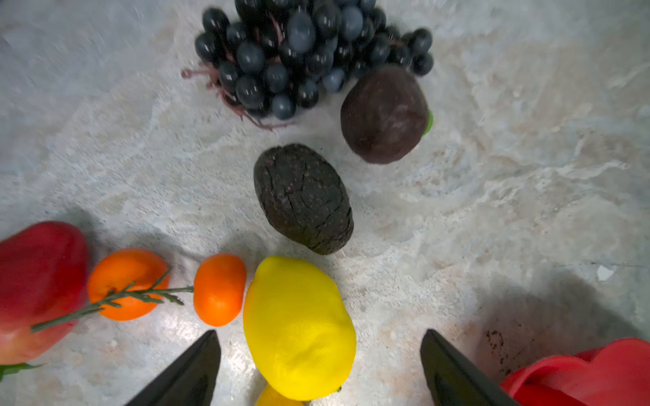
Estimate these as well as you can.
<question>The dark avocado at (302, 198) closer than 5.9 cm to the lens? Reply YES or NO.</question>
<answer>NO</answer>
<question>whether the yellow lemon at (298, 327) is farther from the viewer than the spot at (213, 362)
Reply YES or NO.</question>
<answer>YES</answer>
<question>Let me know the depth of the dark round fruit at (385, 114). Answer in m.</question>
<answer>0.144 m</answer>
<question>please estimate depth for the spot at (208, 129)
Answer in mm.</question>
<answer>181 mm</answer>
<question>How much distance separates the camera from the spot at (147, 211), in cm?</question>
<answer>17.0 cm</answer>
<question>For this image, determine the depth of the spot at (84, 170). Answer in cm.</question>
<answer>16.6 cm</answer>
